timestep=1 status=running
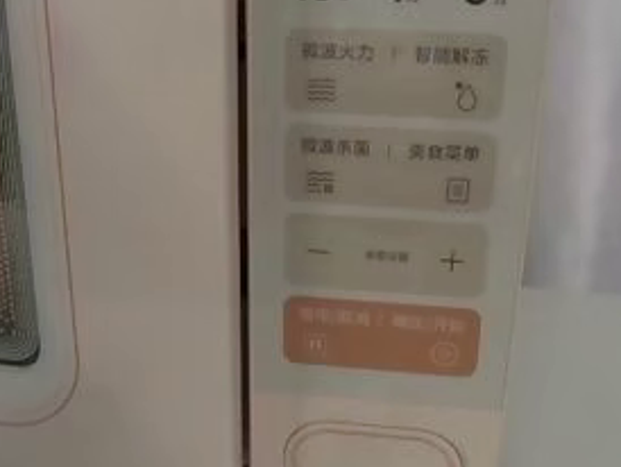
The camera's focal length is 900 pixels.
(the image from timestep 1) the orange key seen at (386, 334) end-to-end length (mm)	59
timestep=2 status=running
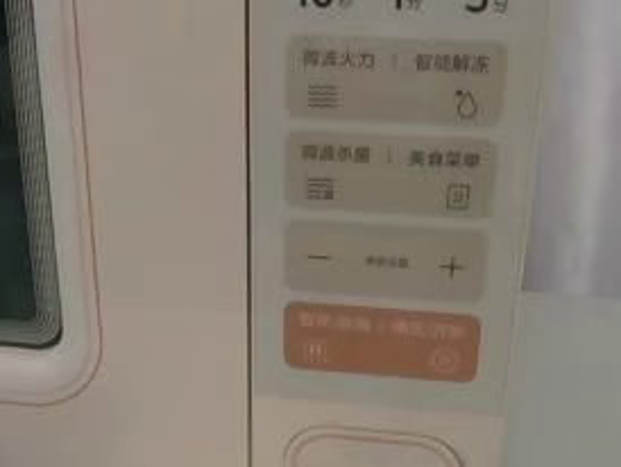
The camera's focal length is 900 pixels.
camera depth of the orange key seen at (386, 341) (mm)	271
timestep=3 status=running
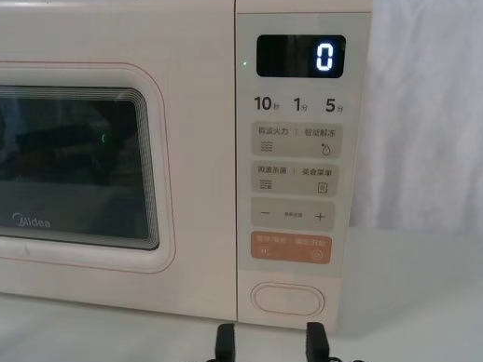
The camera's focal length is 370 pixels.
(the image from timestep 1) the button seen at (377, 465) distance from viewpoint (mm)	289
